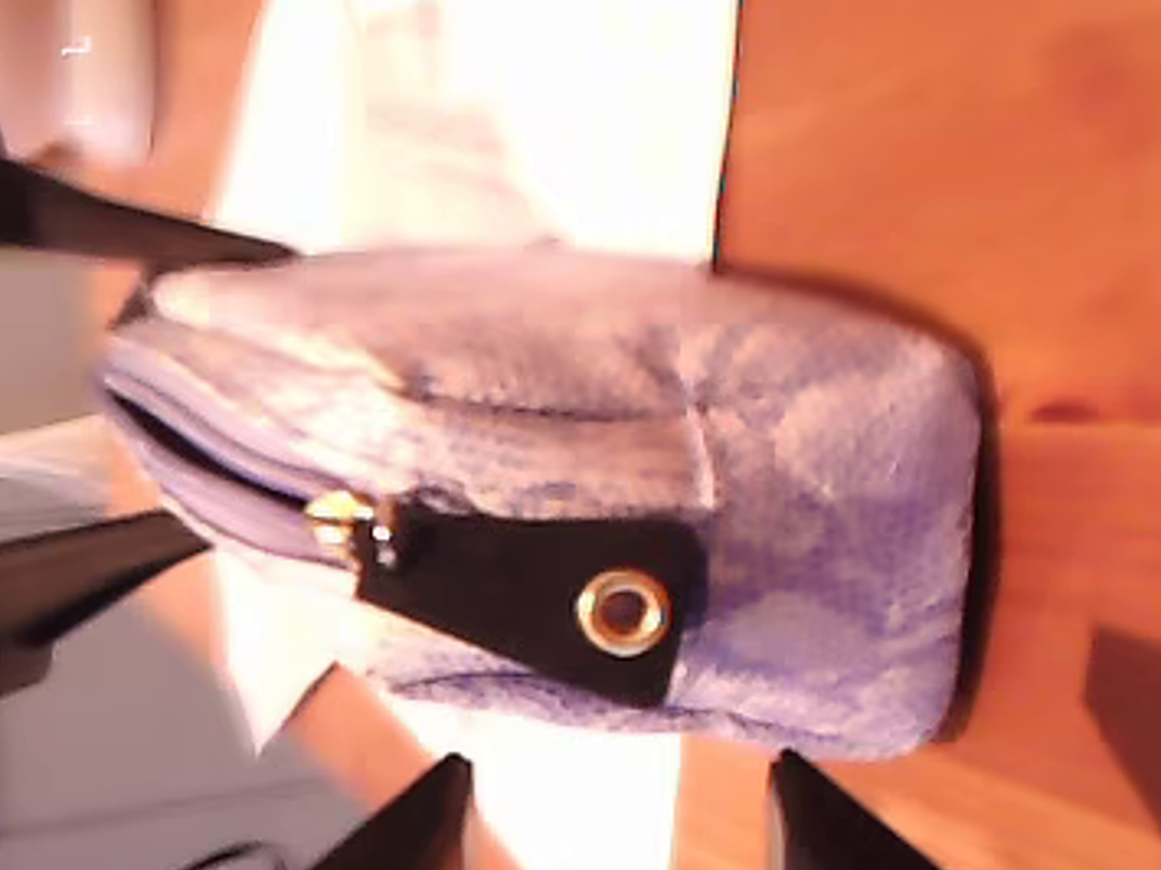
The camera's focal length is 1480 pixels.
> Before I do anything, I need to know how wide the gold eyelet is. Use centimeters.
About 1.0 centimeters
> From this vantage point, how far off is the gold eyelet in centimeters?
About 16.2 centimeters
